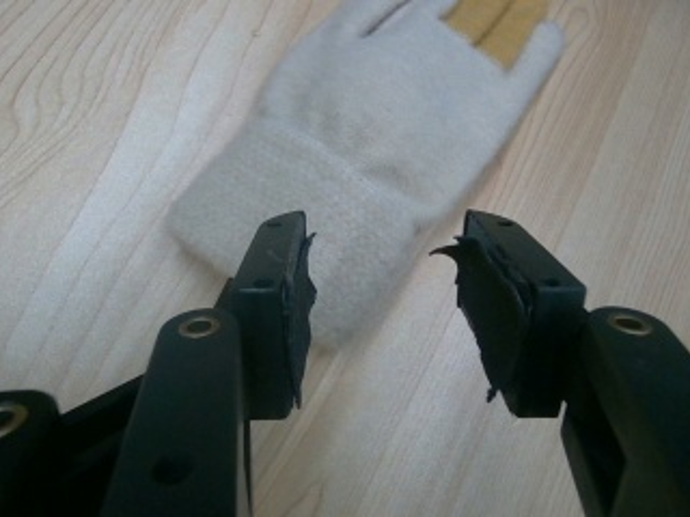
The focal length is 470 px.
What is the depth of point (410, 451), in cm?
15.1
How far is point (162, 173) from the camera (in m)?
0.17
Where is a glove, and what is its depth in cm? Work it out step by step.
Pixel: (389, 106)
Opposite edges: (276, 68), (457, 199)
Apparent size = √((457 - 276)² + (199 - 68)²) = 223 px
True size ≈ 8.3 cm
Depth = focal length × true size / apparent size = 470 × 8.3 / 223 = 17.5 cm
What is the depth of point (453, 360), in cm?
16.3
